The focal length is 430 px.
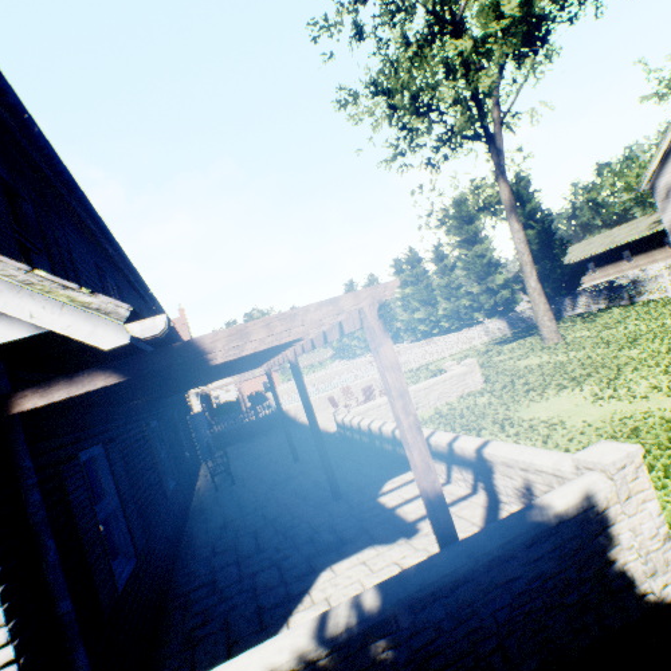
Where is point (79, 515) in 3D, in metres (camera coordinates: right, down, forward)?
(-2.52, 1.77, 4.30)

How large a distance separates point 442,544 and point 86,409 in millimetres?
4446

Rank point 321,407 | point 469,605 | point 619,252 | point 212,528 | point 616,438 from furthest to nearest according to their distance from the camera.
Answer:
point 619,252 > point 321,407 > point 212,528 > point 616,438 > point 469,605

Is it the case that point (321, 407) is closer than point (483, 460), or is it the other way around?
point (483, 460)

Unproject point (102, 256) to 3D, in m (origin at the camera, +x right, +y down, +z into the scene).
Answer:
(-5.54, -1.87, 10.24)

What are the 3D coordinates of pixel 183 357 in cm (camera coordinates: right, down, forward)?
(-124, 18, 351)

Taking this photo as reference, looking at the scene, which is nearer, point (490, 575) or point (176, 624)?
point (490, 575)

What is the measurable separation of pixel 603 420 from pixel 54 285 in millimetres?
9672

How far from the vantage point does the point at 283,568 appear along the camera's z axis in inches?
249

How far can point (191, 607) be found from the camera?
6.11 meters

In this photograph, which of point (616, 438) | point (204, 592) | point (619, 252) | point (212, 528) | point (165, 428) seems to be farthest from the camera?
point (619, 252)

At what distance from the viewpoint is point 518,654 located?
3.56 meters

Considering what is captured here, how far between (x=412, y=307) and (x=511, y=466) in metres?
51.1

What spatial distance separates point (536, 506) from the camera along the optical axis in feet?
12.7

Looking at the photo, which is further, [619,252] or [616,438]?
[619,252]

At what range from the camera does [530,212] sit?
116 feet

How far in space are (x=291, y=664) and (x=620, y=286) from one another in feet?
91.8

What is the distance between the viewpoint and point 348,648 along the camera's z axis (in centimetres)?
323

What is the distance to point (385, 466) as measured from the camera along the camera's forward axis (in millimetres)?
9540

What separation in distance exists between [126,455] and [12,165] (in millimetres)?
4420

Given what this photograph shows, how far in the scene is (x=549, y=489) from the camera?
4938mm

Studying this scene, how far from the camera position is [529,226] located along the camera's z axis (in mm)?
35454

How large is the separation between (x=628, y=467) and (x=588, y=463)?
1.08 ft
